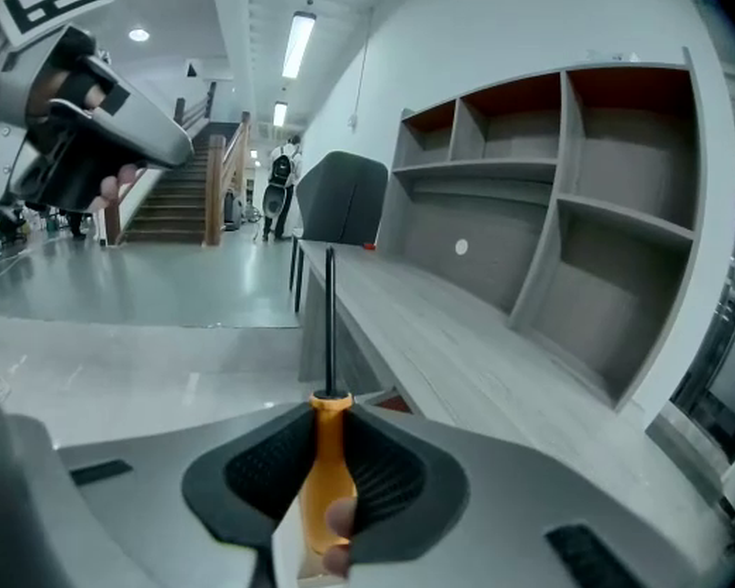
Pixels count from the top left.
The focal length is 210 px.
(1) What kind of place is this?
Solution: An indoor hall with a staircase
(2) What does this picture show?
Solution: It shows a gripper holding a screwdriver beside a wooden desk with shelves, with a staircase and a corridor in the background.
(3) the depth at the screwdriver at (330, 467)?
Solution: It's 9.4 cm away.
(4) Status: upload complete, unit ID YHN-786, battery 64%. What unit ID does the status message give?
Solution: The unit ID is YHN-786.
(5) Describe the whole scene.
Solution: A gripper holds a screwdriver upright in front of a pale wooden desk with shelves against a white wall. On the left, another grey gripper-like device is held up by a hand. Behind are a staircase with wooden posts, a shiny floor, and a person with a backpack in a corridor.
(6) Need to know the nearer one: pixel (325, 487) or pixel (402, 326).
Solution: The closer one is pixel (325, 487).
